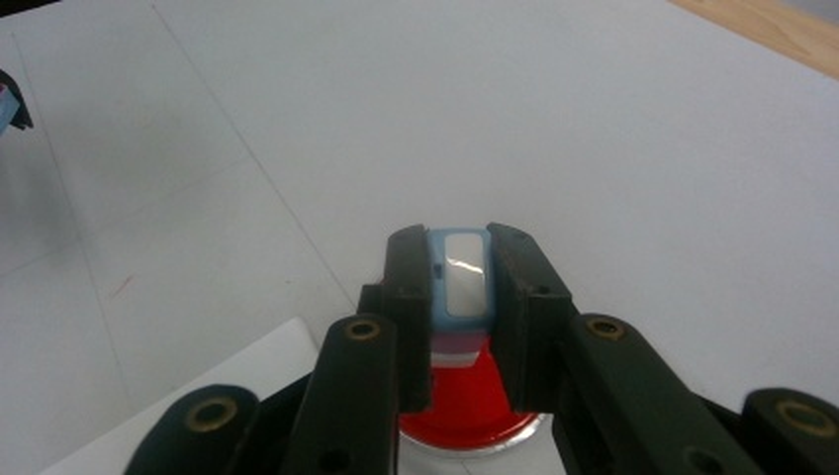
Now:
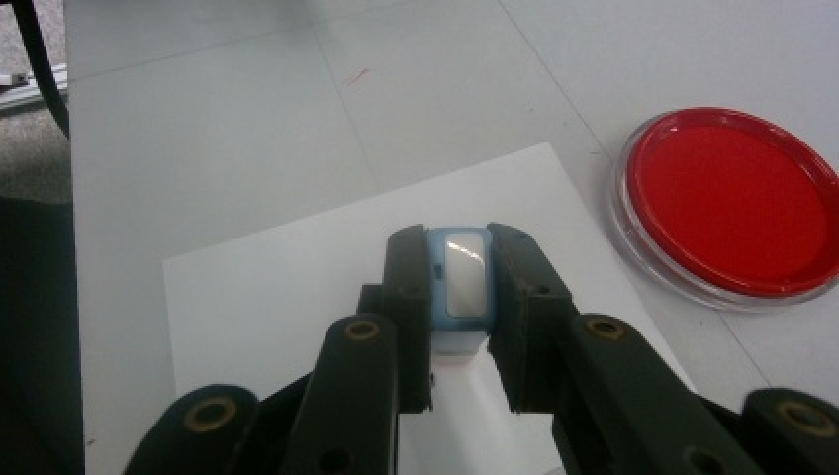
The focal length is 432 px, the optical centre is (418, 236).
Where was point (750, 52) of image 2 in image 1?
[491, 167]
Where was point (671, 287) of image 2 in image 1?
[417, 445]
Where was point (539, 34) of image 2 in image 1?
[298, 196]
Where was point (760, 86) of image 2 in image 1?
[501, 199]
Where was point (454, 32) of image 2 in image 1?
[218, 214]
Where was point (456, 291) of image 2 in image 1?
moved
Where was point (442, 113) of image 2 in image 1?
[201, 306]
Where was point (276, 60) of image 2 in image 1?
[39, 288]
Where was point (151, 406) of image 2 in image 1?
out of view
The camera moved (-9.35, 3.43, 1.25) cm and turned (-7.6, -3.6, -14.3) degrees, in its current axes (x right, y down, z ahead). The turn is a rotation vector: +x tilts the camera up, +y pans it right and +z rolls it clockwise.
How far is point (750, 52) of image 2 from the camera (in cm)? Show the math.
Same point in image 1: (491, 167)
Lens distortion: small
Without the rotation = (491, 167) rotated by (7.6, 3.6, 14.3) degrees = (544, 131)
Disparity in x = 544 - 750 = -206 px
Pixels from centre = 544 - 418 = 126 px
Depth = (focal length * move right - pixels from centre * move ahead) / disparity = (432 * (-9.35) - 126 * 1.25) / (-206) = (-4039.2 - 157.5) / (-206) = -4196.7 / (-206) = 20.4 cm
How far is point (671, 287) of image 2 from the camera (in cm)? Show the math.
Same point in image 1: (417, 445)
Lens distortion: small
Without the rotation = (417, 445) rotated by (7.6, 3.6, 14.3) degrees = (401, 375)
Disparity in x = 401 - 671 = -270 px
Pixels from centre = 401 - 418 = -17 px
Depth = (focal length * move right - pixels from centre * move ahead) / disparity = (432 * (-9.35) - (-17) * 1.25) / (-270) = (-4039.2 - (-21.25)) / (-270) = -4017.95 / (-270) = 14.9 cm
